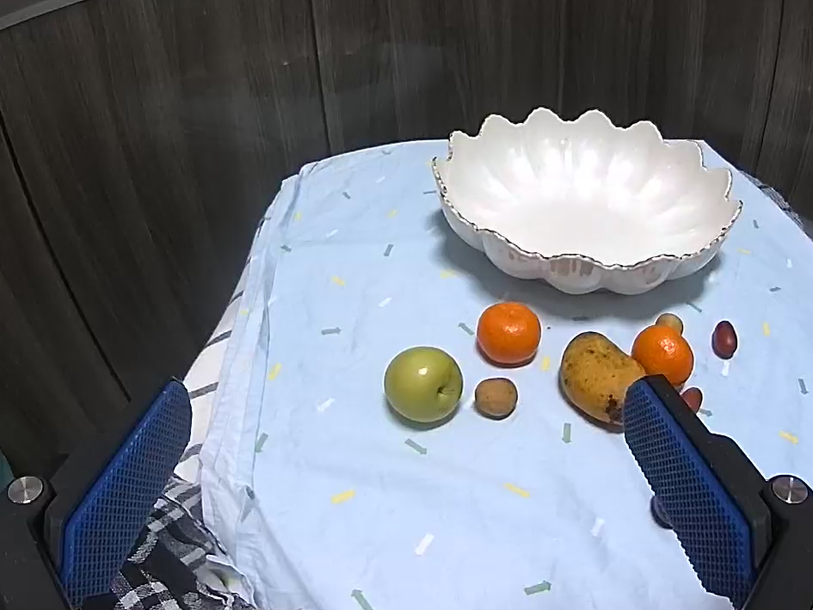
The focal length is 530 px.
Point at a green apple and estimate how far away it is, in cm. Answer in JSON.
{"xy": [420, 378], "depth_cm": 30.3}
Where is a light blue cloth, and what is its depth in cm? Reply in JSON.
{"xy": [424, 545], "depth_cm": 24.6}
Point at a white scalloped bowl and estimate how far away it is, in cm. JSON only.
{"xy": [587, 204], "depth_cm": 52.5}
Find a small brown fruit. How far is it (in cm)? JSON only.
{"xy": [496, 397], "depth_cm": 31.3}
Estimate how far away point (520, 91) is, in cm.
84.1
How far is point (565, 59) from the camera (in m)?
0.856
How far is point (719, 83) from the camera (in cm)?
61.0
